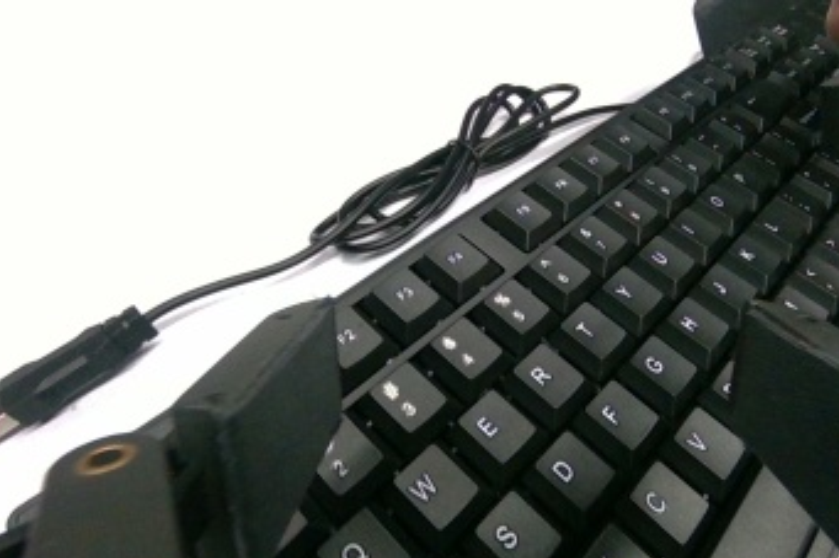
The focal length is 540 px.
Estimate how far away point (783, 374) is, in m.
0.077
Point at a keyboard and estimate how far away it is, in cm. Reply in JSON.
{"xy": [537, 463], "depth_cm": 11.8}
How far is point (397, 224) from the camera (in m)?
0.173
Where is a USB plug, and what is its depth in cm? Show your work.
Position in the image: (50, 382)
Edge pixels: (42, 357), (68, 402)
Size in the image = √((68 - 42)² + (402 - 357)²) = 52 px
Real size ≈ 1.3 cm
Distance = focal length × real size / size in the image = 540 × 1.3 / 52 = 13.5 cm
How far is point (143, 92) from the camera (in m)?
0.218
